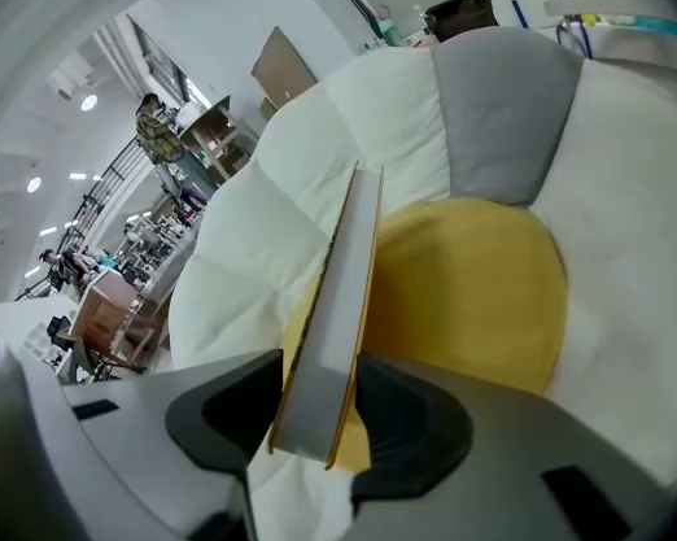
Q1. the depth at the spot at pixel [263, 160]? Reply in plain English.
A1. The spot at pixel [263, 160] appears at a camera distance of 399 mm.

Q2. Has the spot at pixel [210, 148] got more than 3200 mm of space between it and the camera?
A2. No.

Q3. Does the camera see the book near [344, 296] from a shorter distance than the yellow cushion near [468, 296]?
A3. Yes.

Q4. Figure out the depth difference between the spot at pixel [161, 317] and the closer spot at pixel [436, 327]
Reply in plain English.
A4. Along the optical axis, the spot at pixel [161, 317] lies beyond the spot at pixel [436, 327] by 1171 mm.

